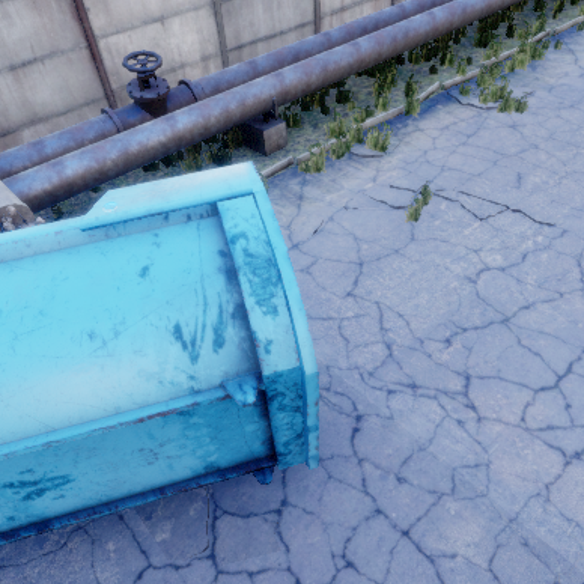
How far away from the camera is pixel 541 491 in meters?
4.54

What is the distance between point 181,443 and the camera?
3660mm

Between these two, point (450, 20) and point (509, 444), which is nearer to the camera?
point (509, 444)

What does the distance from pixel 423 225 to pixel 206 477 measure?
5.43 metres

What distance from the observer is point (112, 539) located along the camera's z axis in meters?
4.45

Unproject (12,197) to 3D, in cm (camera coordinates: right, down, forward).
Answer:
(-342, -111, 604)

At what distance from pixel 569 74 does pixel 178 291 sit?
39.8ft

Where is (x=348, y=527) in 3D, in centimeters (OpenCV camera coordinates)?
(54, 228, 439)

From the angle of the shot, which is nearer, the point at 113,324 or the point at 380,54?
the point at 113,324

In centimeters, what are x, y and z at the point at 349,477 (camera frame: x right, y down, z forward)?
(59, 193, 477)

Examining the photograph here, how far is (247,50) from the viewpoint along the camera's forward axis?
12.1 metres

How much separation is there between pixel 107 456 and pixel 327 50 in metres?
10.0

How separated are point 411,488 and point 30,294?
12.5 feet

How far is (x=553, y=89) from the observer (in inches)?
442

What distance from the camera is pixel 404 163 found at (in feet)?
30.7

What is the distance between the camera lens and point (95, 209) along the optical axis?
3478mm

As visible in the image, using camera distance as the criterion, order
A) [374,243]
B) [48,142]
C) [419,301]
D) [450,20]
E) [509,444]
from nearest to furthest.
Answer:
1. [509,444]
2. [419,301]
3. [374,243]
4. [48,142]
5. [450,20]

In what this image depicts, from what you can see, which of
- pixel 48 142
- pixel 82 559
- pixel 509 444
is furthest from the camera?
pixel 48 142

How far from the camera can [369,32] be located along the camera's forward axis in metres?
11.5

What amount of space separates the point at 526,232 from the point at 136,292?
6.40 meters

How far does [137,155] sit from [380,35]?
233 inches

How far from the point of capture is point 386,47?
10.8m

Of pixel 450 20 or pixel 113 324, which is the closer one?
pixel 113 324
